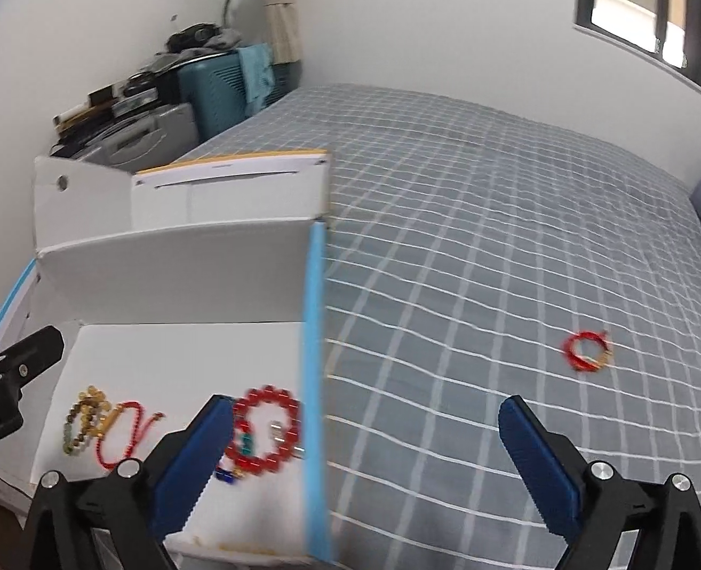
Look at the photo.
<question>At which pixel can you see a grey checked bed, and how far away, in millimetres?</question>
<answer>(495, 282), 378mm</answer>
